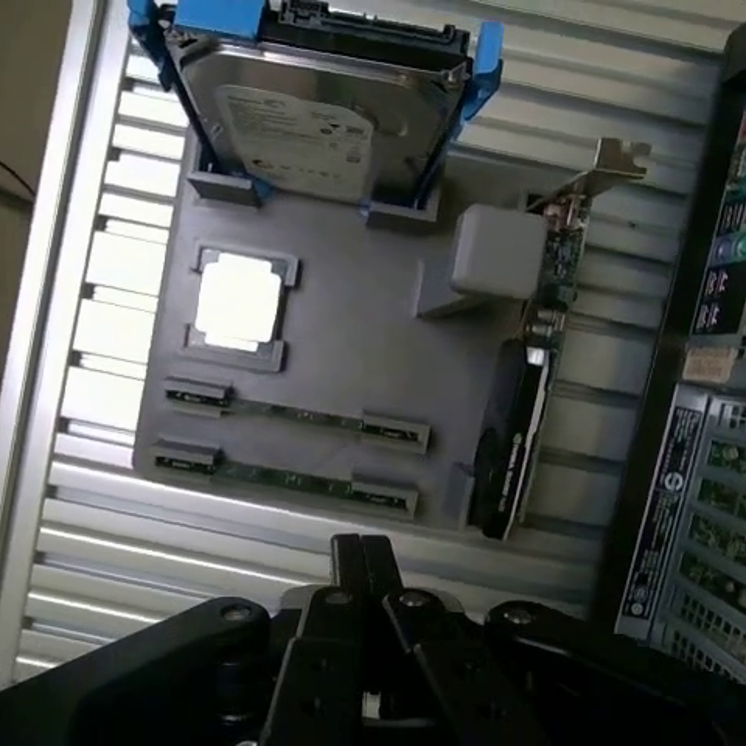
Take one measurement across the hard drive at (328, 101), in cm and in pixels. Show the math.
True size ≈ 11.0 cm
Opposite edges: (160, 80), (469, 119)
Size in the image = √((469 - 160)² + (119 - 80)²) = 311 px
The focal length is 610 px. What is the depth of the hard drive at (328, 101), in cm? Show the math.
Depth = focal length × true size / size in the image = 610 × 11.0 / 311 = 21.6 cm
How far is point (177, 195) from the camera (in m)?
0.342
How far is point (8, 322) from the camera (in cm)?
123.1
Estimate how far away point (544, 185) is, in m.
0.340
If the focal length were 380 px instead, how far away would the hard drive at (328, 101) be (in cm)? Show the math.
Depth = focal length × true size / size in the image = 380 × 11.0 / 311 = 13.4 cm
